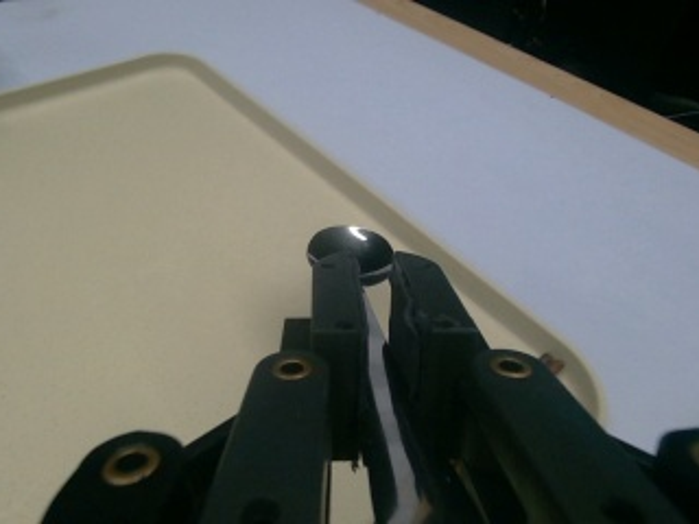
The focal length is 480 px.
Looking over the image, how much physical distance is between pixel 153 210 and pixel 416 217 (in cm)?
15.0

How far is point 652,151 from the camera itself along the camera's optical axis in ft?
1.17

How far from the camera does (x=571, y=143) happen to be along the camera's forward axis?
0.35m

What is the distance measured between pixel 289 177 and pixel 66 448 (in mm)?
181

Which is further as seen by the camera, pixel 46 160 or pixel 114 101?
pixel 114 101

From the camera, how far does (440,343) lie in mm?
75

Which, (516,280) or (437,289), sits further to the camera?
(516,280)

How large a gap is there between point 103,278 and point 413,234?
6.28 inches

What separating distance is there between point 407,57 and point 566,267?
0.796 ft

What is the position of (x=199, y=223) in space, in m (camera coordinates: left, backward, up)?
(0.082, -0.258, 0.021)

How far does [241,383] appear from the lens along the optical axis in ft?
0.66

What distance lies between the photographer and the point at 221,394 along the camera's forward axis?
0.647 ft

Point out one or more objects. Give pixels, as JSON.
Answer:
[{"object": "spoon", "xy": [350, 245]}]

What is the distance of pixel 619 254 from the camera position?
0.923ft

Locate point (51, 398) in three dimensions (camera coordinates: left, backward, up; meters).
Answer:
(0.122, -0.188, -0.056)

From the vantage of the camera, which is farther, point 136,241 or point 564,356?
point 136,241

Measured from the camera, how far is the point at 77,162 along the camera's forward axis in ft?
0.93

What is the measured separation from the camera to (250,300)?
22.8 centimetres
